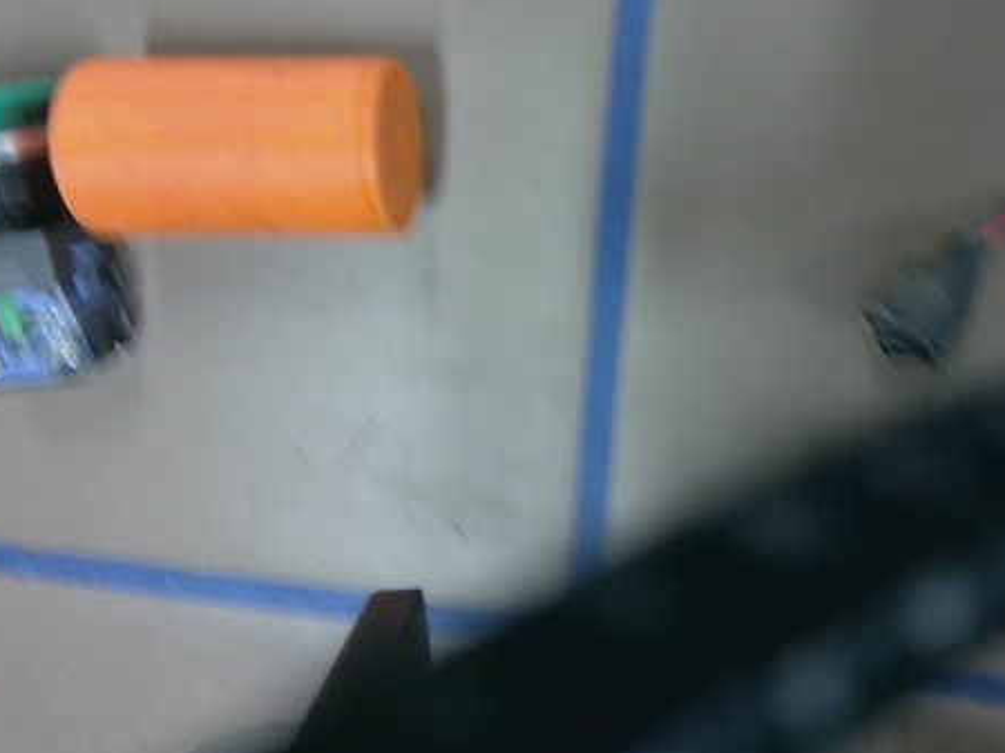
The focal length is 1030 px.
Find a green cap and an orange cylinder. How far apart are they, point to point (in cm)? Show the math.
Green cap: pixel (5, 108), depth ~ 28.3 cm
Orange cylinder: pixel (168, 144), depth ~ 26.0 cm
Difference across the image ~ 5.7 cm
Depth difference = 28.3 - 26.0 = 2.3 cm
Straight-line distance = sqrt(difference across the image**2 + depth difference**2) = sqrt(5.7**2 + 2.3**2) = 6.1 cm
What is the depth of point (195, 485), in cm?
31.2
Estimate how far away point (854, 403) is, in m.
0.298
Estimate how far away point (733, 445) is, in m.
0.301
